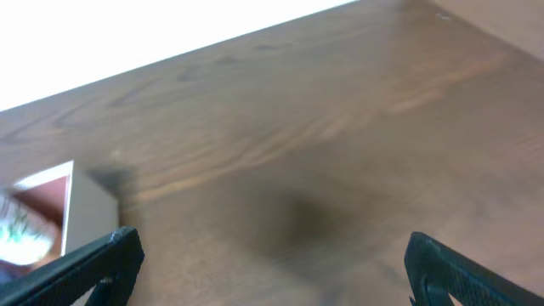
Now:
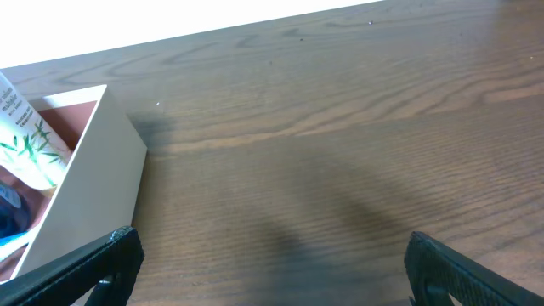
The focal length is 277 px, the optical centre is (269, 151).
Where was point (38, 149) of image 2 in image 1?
[22, 232]
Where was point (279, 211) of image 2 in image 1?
[241, 237]
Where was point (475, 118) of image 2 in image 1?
[380, 129]
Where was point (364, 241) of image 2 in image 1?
[307, 249]
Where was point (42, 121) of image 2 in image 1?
[20, 205]
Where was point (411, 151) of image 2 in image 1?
[335, 166]
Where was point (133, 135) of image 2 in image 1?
[103, 195]
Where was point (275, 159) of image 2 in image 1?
[231, 192]
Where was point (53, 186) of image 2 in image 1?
[40, 259]
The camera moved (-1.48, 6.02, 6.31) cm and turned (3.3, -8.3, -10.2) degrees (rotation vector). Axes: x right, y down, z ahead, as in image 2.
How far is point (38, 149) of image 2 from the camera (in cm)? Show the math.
Match in image 1: (22, 232)
Lens distortion: small
Without the rotation = (22, 232) rotated by (-3.3, 8.3, 10.2) degrees = (73, 202)
Shift in y = 202 - 149 = 53 px
Pixels from centre = 202 - 151 = 51 px
Depth = (focal length * move down - pixels from centre * move ahead) / shift = (277 * 6.02 - 51 * 6.31) / 53 = (1667.54 - 321.81) / 53 = 1345.73 / 53 = 25.4 cm
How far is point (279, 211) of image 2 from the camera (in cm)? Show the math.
Match in image 1: (241, 237)
Lens distortion: small
Without the rotation = (241, 237) rotated by (-3.3, 8.3, 10.2) degrees = (265, 251)
Shift in y = 251 - 211 = 40 px
Pixels from centre = 251 - 151 = 100 px
Depth = (focal length * move down - pixels from centre * move ahead) / shift = (277 * 6.02 - 100 * 6.31) / 40 = (1667.54 - 631) / 40 = 1036.54 / 40 = 25.9 cm
